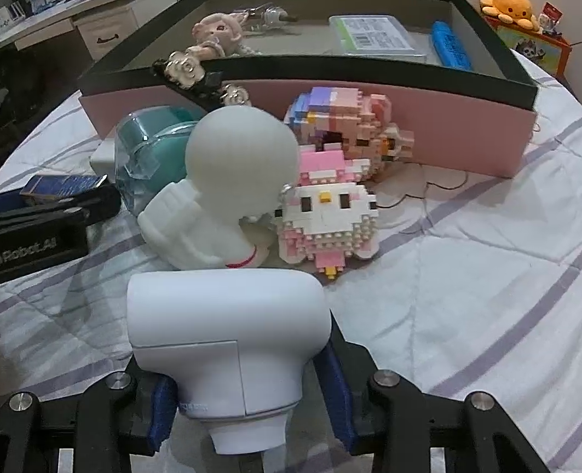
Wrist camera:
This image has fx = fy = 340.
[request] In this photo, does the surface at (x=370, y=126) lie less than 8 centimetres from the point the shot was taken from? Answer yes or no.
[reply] no
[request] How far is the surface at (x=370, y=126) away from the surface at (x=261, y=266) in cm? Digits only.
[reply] 7.8
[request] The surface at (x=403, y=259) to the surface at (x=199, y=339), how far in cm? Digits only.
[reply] 9.7
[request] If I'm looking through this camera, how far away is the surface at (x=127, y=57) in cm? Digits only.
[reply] 22.0
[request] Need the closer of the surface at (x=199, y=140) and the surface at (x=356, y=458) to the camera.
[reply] surface at (x=356, y=458)
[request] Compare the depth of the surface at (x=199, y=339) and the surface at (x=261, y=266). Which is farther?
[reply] surface at (x=261, y=266)
